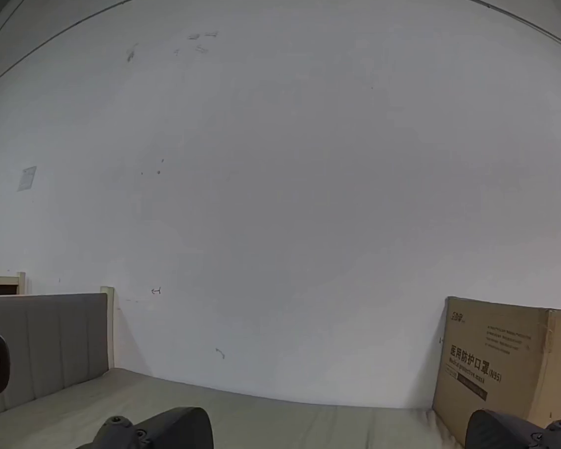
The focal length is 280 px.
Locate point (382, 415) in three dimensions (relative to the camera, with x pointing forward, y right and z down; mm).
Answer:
(830, 365, 712)

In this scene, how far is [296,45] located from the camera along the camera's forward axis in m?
1.36

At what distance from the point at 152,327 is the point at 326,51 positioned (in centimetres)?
157.8

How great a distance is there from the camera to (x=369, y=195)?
1116 mm

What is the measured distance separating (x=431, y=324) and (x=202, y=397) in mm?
976

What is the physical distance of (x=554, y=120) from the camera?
1.04 meters

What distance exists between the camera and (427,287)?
1.00m

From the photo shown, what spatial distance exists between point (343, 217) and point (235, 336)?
65.6 centimetres

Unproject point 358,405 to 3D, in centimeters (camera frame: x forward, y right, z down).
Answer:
(93.6, 29.6, 72.5)

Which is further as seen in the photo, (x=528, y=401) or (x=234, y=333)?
(x=234, y=333)

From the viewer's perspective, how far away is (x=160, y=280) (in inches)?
46.78

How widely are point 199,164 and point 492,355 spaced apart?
53.57 inches

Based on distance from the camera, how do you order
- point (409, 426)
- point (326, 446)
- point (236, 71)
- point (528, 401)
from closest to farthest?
1. point (528, 401)
2. point (326, 446)
3. point (409, 426)
4. point (236, 71)

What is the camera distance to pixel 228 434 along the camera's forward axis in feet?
2.23

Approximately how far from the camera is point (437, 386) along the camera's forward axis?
2.901 feet

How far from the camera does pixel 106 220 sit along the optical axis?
1310 mm

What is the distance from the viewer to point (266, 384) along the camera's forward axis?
1.02 meters

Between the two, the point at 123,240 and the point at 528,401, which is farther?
the point at 123,240

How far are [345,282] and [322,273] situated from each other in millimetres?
96

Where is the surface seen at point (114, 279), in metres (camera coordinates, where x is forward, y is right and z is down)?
(1.234, -0.827, 0.223)

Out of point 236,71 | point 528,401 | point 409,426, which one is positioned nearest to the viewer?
point 528,401

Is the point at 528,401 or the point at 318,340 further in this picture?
the point at 318,340

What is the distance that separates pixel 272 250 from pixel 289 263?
8.6 cm
